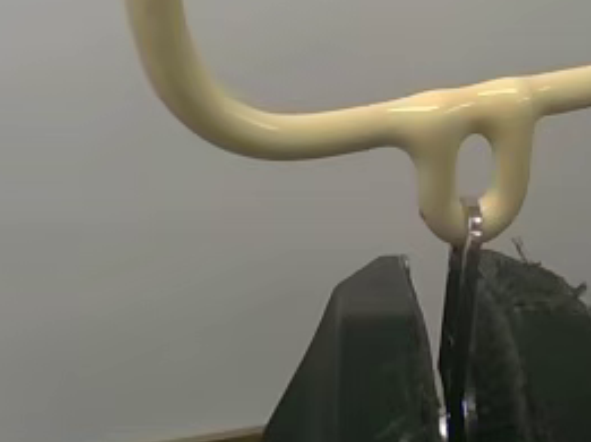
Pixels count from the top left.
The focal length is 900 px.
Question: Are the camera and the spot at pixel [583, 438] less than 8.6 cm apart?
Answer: Yep.

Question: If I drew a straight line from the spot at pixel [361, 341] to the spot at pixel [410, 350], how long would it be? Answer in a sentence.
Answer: The 3D distance between the spot at pixel [361, 341] and the spot at pixel [410, 350] comes to 0.4 cm.

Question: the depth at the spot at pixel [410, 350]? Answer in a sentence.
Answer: The camera is separated from the spot at pixel [410, 350] by 7.6 cm.

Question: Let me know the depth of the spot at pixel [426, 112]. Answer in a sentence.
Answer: In this image, the depth of the spot at pixel [426, 112] is roughly 9.8 cm.

